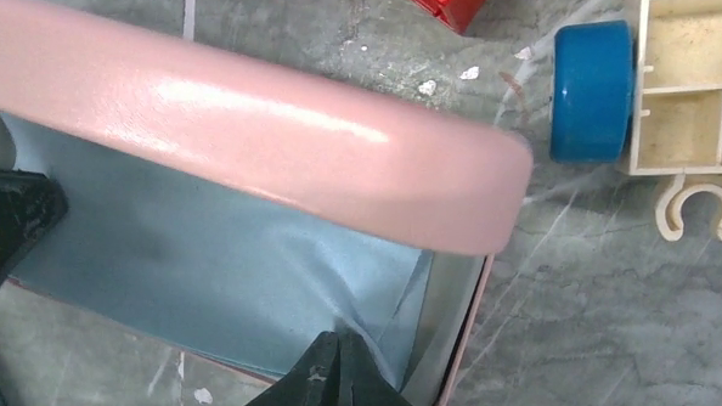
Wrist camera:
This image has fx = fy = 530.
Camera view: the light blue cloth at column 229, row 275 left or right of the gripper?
left
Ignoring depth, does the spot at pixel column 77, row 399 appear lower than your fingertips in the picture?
yes
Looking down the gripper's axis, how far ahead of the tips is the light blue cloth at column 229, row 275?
2.0cm
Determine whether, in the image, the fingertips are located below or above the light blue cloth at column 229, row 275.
below
